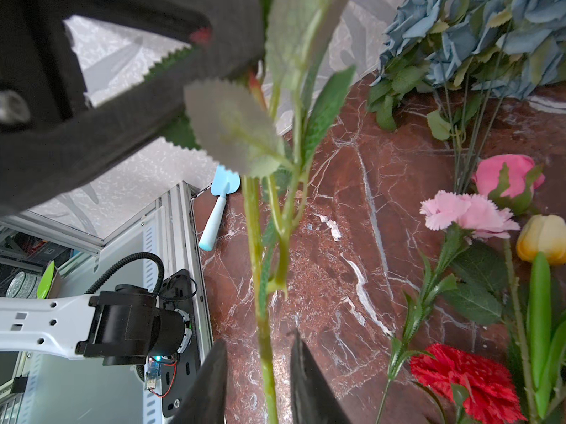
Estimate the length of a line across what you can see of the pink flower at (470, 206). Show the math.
Real span: about 3.0 cm
Edge pixels: (469, 229), (472, 194)
Span in pixels = sqrt((472 - 469)^2 + (229 - 194)^2) = 35 px
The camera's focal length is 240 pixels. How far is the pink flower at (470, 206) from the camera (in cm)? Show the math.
Depth = focal length * real span / span in pixels = 240 * 3.0 / 35 = 20.6 cm
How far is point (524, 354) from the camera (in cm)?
19.6
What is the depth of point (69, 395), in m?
0.468
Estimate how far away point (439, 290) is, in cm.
22.9
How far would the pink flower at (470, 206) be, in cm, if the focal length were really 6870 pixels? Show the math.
Depth = focal length * real span / span in pixels = 6870 * 3.0 / 35 = 588.9 cm
